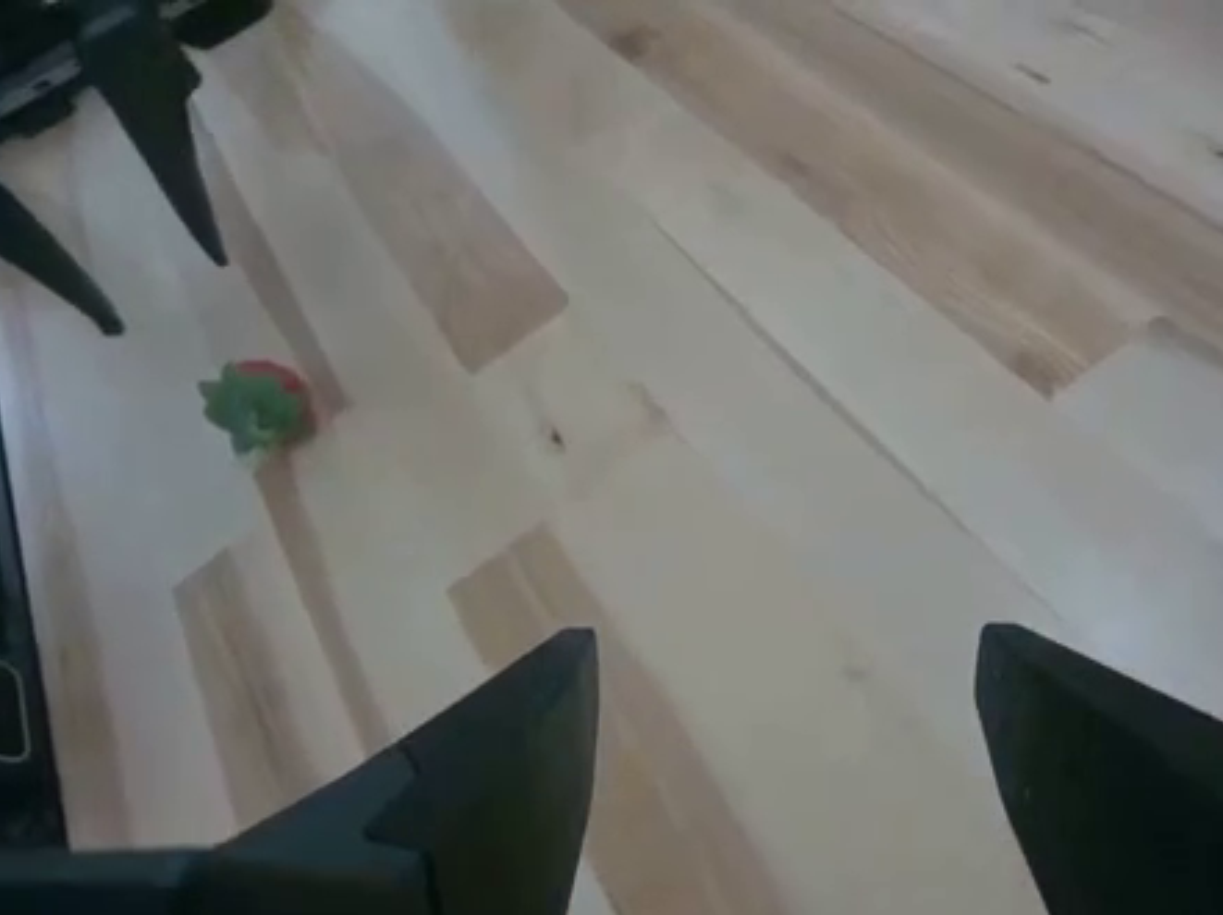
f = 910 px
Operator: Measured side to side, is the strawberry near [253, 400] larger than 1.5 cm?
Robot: Yes.
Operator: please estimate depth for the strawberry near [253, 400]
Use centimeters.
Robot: The camera sees the strawberry near [253, 400] at a depth of 32.1 cm.
